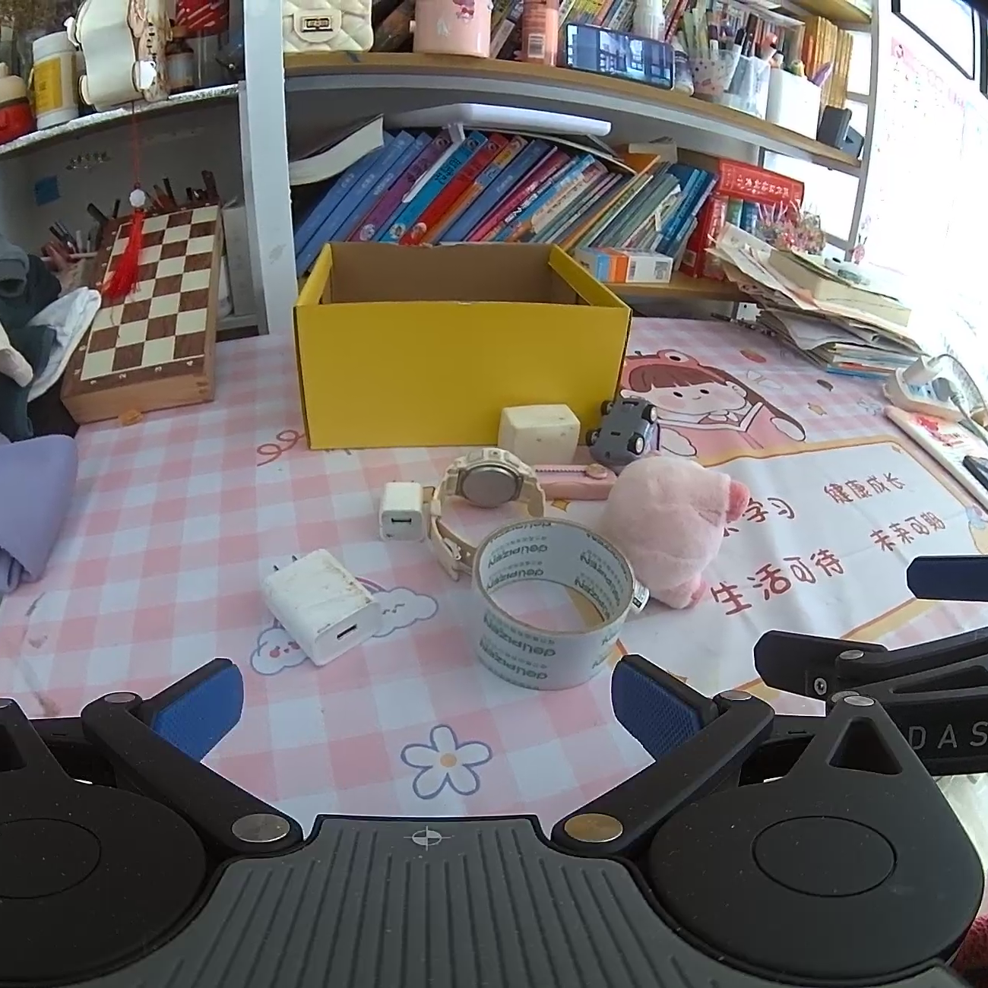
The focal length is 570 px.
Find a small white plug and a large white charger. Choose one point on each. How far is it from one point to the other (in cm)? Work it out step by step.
Small white plug: at (401, 513), depth ≈ 34.2 cm
Large white charger: at (321, 604), depth ≈ 28.0 cm
Gap in the image plane ≈ 6.0 cm
Depth gap = 34.2 − 28.0 = 6.2 cm
Straight-line distance = √(gap in the image plane² + depth gap²) = √(6.0² + 6.2²) = 8.6 cm
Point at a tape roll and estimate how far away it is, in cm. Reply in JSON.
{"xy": [553, 604], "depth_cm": 31.8}
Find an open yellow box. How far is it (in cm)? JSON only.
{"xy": [462, 372], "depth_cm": 39.7}
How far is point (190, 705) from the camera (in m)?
0.11
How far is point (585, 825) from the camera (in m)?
0.06
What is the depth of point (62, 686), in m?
0.26
